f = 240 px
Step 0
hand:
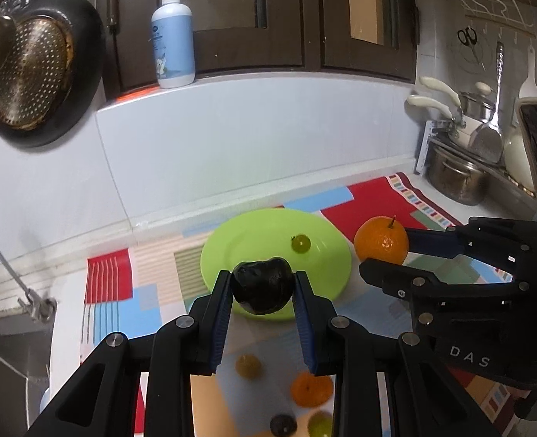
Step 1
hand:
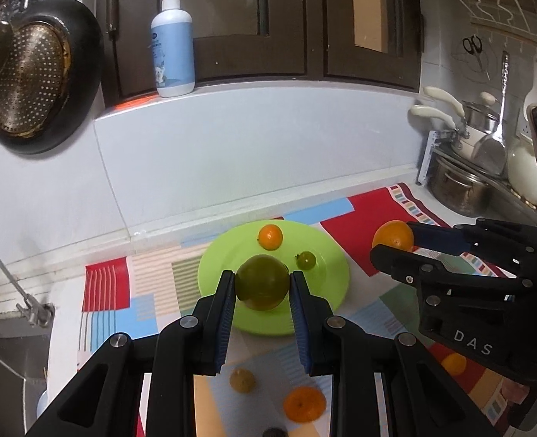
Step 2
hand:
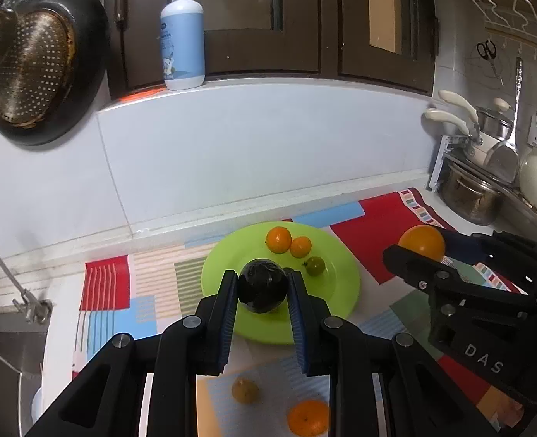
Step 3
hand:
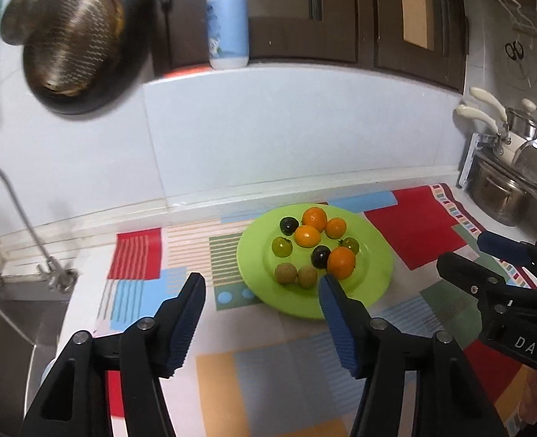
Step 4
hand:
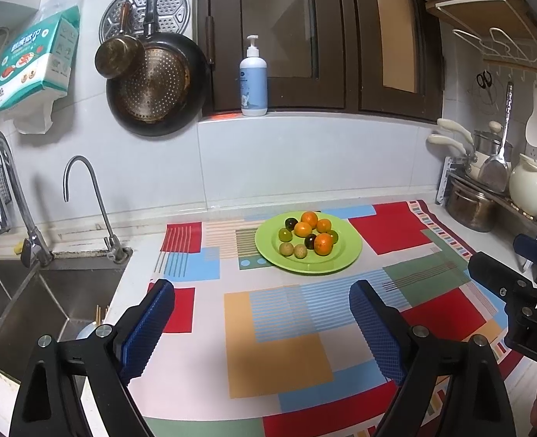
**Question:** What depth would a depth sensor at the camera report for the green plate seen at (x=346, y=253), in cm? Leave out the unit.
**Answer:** 43.8

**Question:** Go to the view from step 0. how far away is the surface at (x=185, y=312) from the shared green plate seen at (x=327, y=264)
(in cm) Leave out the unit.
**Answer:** 20.9

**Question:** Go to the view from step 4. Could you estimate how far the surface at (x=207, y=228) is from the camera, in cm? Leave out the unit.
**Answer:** 53.3

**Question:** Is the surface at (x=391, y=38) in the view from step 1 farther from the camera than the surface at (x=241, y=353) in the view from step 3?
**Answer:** yep

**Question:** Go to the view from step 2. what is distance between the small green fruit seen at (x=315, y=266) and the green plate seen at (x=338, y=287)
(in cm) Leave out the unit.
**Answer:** 4.4

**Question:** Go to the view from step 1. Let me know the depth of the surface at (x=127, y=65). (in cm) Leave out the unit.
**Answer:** 26.4

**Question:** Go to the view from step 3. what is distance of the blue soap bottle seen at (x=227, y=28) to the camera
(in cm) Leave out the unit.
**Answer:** 24.1

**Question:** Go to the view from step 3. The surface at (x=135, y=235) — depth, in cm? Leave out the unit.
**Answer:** 35.3

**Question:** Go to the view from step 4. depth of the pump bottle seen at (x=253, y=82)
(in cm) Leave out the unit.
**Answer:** 44.1

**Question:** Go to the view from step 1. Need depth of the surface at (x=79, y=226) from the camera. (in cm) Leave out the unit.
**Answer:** 30.5

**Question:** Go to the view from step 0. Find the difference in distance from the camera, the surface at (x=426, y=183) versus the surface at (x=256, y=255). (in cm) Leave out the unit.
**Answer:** 18.8

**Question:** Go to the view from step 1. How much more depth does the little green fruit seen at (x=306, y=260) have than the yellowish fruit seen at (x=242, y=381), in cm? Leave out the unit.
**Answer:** 13.8

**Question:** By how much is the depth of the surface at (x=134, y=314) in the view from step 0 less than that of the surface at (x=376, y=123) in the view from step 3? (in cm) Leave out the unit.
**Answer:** 10.2

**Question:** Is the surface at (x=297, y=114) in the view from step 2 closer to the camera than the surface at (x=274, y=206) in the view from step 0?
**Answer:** yep

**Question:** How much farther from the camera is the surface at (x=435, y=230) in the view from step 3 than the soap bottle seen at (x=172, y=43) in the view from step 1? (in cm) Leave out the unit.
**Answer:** 13.5

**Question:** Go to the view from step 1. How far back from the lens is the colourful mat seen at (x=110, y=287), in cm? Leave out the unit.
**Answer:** 30.8

